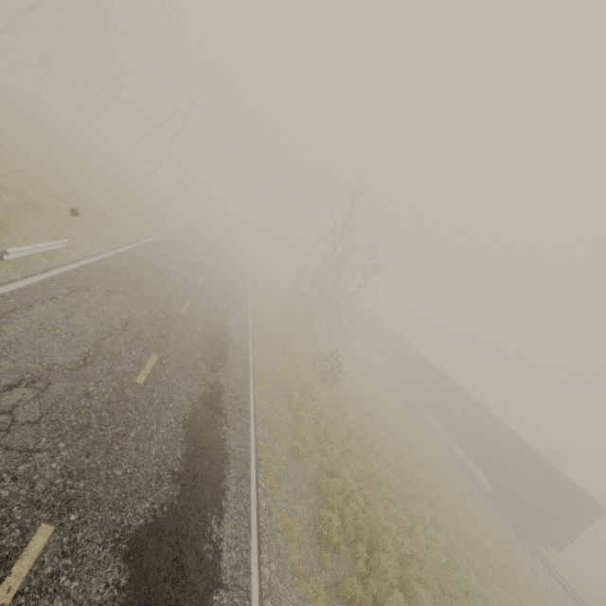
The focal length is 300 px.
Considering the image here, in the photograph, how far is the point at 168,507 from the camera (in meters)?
5.48

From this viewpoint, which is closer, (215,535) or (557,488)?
(215,535)

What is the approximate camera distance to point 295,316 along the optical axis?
976 inches

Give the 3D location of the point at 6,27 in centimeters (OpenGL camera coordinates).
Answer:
(-1621, 1502, -1655)

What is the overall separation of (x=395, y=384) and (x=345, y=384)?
1626 cm

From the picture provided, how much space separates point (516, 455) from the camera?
21.7 metres

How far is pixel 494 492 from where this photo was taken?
2181 centimetres

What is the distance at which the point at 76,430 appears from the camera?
17.8 feet

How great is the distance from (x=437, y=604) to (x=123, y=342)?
11.8 metres

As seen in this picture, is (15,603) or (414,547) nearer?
(15,603)

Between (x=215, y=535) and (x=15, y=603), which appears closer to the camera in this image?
(x=15, y=603)

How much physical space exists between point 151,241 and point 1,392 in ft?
45.6

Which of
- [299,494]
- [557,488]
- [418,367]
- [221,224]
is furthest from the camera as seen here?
[221,224]

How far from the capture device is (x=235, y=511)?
6.49 metres

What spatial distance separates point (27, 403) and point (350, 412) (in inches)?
583

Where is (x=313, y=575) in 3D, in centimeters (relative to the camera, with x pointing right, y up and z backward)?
(25, -613, -682)

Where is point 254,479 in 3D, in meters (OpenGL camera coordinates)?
(-1.24, -4.50, -7.72)

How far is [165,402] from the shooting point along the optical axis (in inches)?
297

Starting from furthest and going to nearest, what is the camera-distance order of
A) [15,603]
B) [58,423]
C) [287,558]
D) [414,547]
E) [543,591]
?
1. [543,591]
2. [414,547]
3. [287,558]
4. [58,423]
5. [15,603]

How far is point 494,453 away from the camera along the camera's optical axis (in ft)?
74.8

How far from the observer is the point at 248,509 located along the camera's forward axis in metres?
6.81

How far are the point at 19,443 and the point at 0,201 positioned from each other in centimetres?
885

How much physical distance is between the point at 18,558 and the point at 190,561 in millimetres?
2411
